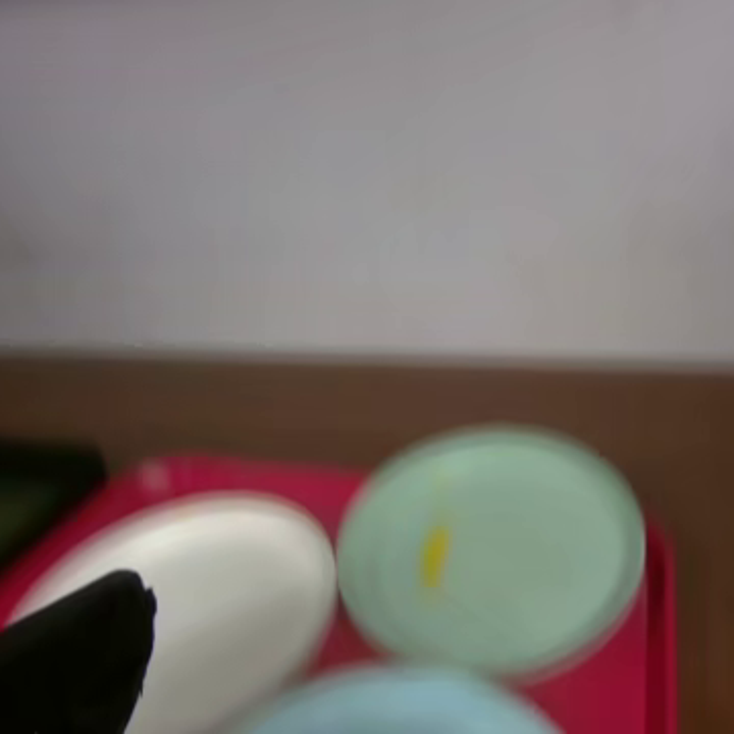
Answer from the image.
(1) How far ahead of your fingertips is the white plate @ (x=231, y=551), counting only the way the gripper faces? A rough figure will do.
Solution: 28 cm.
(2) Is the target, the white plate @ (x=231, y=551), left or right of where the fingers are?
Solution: Left.
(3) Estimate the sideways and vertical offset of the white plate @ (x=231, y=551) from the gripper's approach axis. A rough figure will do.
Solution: Left 16 cm; down 23 cm.
